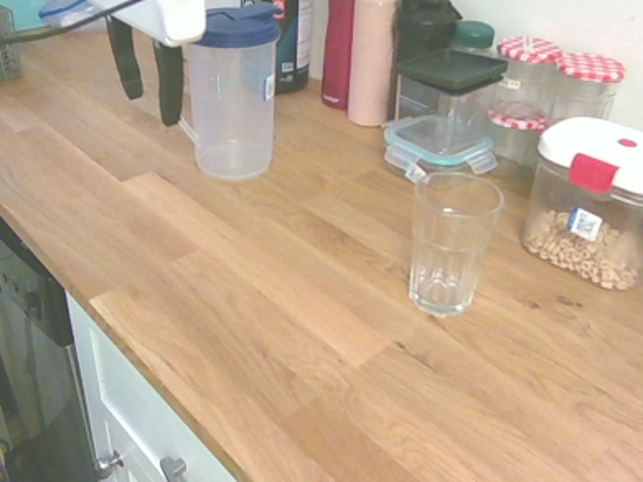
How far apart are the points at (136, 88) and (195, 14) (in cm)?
17.9
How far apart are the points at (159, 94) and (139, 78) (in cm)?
8.8
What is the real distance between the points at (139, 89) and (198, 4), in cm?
18.5
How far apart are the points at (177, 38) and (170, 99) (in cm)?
8.9
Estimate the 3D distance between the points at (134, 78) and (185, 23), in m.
0.17
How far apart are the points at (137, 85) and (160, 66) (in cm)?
11.3
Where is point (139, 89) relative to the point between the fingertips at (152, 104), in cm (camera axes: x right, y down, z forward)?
-2.0, -2.0, 2.9
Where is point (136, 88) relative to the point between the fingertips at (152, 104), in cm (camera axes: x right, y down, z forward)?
-2.3, -2.1, 2.6
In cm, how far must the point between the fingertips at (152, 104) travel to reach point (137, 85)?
4.1
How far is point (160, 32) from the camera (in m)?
0.57
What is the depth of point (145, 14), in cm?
58.4
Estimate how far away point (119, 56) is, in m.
0.70
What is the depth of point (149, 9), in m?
0.57
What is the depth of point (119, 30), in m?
0.68
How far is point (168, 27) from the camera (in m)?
0.56
